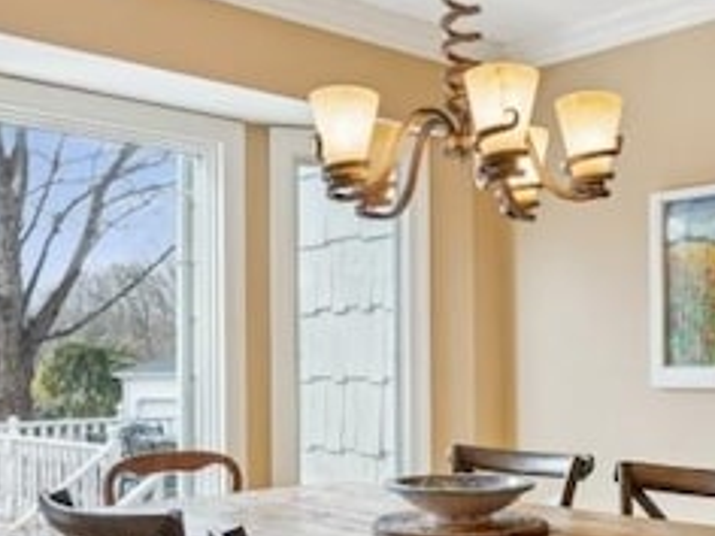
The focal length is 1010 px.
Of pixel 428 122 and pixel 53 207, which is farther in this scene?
pixel 53 207

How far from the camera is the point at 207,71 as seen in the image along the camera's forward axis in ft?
11.7

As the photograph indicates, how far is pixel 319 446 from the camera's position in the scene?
421 centimetres

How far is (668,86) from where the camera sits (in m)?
3.85

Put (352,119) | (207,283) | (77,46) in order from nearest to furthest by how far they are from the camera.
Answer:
(352,119) < (77,46) < (207,283)

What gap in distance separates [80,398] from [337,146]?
1.90m

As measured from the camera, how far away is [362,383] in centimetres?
427

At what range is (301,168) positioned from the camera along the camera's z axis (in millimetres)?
4183

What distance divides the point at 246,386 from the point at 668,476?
181cm

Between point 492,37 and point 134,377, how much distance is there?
6.75 feet

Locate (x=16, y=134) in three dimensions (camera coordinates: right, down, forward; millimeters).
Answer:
(-1157, -442, 3609)

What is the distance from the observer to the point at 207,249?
12.9ft

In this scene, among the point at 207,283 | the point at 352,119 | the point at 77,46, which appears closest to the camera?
the point at 352,119

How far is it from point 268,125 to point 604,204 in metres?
1.37

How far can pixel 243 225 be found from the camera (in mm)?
3965

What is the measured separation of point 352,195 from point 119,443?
1.90 m

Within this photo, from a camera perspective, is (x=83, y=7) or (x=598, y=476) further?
(x=598, y=476)

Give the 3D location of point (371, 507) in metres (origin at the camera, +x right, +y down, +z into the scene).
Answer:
(0.04, 0.65, 2.69)

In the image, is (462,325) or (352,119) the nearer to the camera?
(352,119)

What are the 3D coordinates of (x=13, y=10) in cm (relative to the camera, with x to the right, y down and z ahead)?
(-101, -75, 315)

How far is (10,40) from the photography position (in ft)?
10.4

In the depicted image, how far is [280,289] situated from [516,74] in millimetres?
2081

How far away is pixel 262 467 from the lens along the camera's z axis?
392 centimetres
